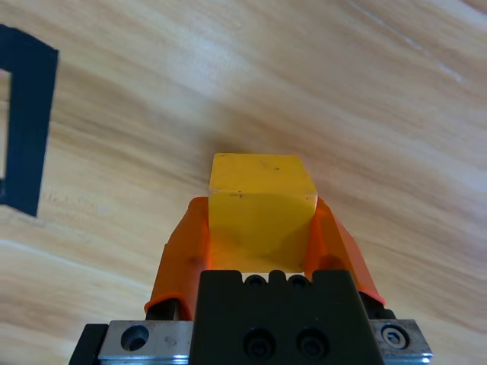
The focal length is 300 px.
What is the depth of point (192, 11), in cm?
12.2
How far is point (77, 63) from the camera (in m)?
0.134
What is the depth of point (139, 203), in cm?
17.2
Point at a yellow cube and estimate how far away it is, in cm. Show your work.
Position in the image: (262, 194)
Edges: (209, 211), (312, 215)
Span in the image = √((312 − 209)² + (215 − 211)²) = 103 px
Physical span ≈ 4.1 cm
Distance = focal length × physical span ÷ span in the image = 300 × 4.1 ÷ 103 = 11.9 cm
